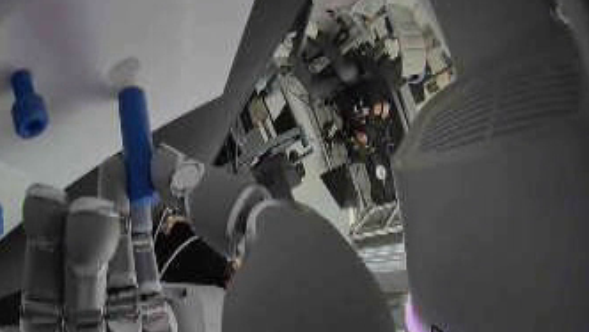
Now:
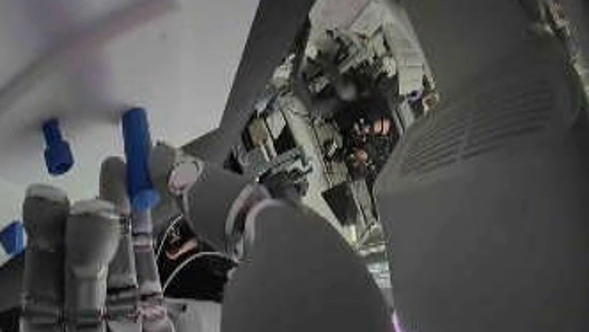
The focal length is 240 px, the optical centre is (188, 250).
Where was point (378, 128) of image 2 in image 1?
[378, 111]
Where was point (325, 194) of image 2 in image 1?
[325, 177]
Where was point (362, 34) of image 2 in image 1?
[364, 15]
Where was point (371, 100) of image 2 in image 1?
[372, 82]
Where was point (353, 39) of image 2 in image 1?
[355, 20]
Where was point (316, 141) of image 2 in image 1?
[316, 122]
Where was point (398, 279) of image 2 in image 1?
[415, 265]
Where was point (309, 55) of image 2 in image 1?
[309, 35]
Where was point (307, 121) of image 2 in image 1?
[307, 102]
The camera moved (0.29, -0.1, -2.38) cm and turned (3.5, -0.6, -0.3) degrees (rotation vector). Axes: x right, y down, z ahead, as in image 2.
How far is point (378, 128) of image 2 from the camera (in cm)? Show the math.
Match in image 1: (378, 111)
Lens distortion: too large to triangulate
Depth by eye ≈ 201.4 cm
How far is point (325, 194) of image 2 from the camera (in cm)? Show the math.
Match in image 1: (325, 177)
Lens distortion: too large to triangulate
Depth by eye ≈ 324.8 cm
